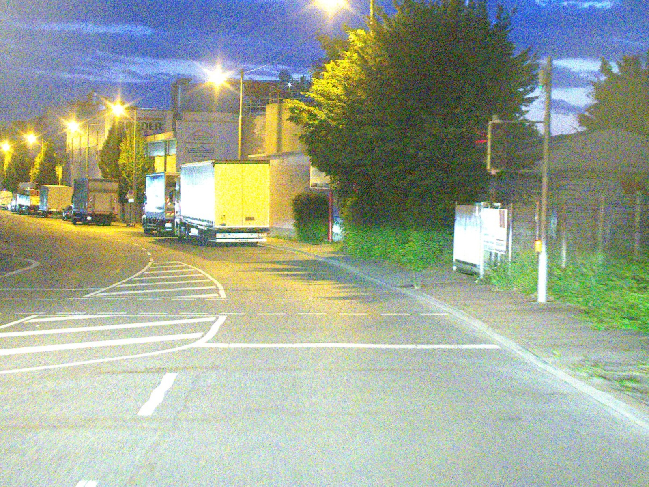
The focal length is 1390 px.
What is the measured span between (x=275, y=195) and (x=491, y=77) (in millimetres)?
25802

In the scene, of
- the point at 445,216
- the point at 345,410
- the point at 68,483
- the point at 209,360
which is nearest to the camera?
the point at 68,483

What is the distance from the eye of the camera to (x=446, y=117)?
38.0 m

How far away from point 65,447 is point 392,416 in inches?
117

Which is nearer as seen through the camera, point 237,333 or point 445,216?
point 237,333

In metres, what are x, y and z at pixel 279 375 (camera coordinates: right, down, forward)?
(-0.47, 1.36, 14.42)

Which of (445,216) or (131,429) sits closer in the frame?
(131,429)

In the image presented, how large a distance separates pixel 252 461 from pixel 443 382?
16.4 ft

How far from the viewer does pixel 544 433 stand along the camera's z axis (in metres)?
10.5

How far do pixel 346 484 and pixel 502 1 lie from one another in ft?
110

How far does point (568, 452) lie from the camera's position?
9.74 m

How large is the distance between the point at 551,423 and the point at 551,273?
51.5 feet

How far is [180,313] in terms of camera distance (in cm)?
2391

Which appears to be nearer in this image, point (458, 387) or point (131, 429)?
point (131, 429)

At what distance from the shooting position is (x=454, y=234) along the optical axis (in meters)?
38.9

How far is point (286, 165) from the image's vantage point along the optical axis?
75997 millimetres

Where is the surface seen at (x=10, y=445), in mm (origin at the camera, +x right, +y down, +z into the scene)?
(-2166, 1384, 9552)

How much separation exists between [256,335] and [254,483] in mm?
11060

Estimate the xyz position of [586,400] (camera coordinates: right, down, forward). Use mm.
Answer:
(2371, 1413, 12629)

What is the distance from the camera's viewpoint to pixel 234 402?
40.0 feet

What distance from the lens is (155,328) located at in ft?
68.2

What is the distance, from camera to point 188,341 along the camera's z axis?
60.2 feet

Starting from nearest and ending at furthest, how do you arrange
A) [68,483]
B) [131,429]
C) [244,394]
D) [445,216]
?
[68,483], [131,429], [244,394], [445,216]
